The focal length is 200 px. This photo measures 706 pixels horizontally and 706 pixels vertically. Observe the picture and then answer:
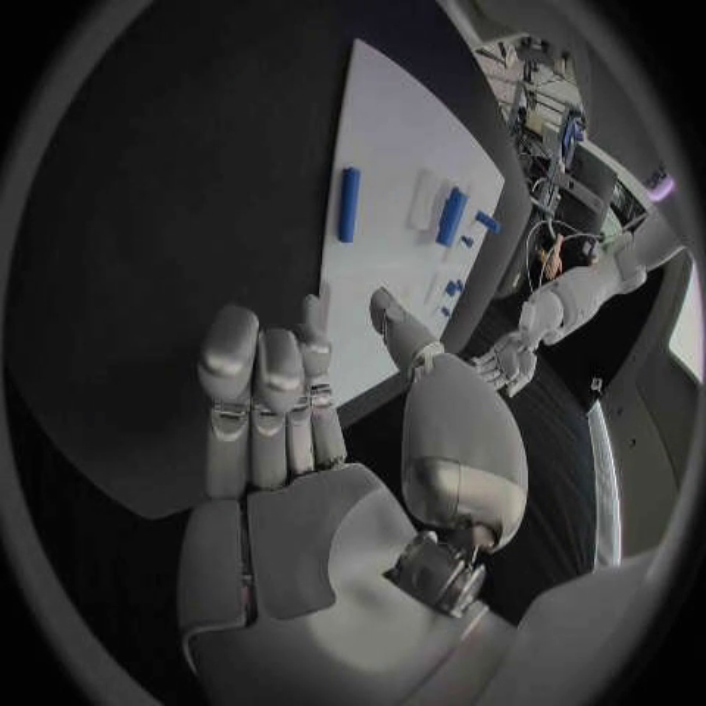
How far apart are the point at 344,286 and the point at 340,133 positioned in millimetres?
123

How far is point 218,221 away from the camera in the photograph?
11.0 centimetres

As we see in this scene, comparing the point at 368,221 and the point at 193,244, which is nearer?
the point at 193,244

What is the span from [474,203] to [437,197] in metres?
0.117

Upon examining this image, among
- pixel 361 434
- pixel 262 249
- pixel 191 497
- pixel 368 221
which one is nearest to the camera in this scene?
pixel 262 249

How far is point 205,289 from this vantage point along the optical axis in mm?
128

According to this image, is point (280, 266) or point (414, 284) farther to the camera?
point (414, 284)

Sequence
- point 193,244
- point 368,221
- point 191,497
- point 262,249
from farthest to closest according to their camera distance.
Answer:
point 191,497
point 368,221
point 262,249
point 193,244

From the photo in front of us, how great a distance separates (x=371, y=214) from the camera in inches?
7.03

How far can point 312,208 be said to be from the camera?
0.147 meters

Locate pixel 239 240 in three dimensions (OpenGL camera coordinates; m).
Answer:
(-0.083, 0.067, -0.127)

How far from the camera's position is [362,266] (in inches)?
8.25

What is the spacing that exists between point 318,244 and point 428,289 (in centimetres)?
22.4

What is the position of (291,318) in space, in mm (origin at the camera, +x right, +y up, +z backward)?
(-58, 26, -198)

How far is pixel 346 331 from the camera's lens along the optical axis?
0.250 metres

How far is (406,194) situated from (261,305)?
18.0 cm

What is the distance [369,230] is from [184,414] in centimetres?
25.9

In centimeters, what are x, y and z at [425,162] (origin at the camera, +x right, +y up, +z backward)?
(8.7, 16.9, -17.3)

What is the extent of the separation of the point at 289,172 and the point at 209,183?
0.058 metres

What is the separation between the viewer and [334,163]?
0.430 feet

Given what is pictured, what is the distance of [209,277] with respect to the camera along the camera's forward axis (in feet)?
0.415

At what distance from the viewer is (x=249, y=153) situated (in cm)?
9.7

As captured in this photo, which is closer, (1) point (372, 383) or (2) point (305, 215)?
(2) point (305, 215)
